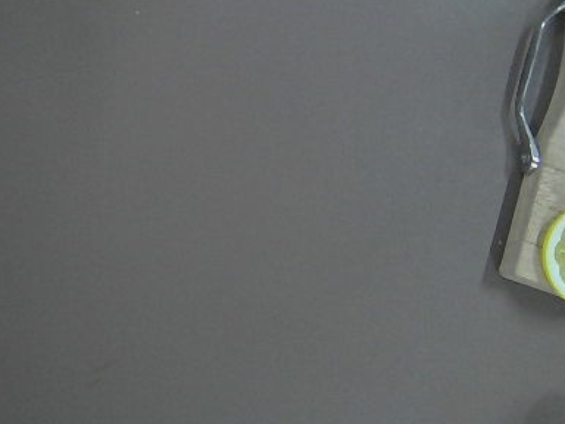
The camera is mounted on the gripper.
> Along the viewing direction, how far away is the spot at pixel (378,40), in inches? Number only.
15.5
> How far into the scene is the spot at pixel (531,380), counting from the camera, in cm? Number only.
40.3
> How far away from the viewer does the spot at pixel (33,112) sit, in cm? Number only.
34.2
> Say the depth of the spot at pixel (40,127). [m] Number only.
0.342
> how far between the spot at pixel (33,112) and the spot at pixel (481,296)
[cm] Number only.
26.5
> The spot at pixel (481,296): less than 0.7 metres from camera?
Yes.
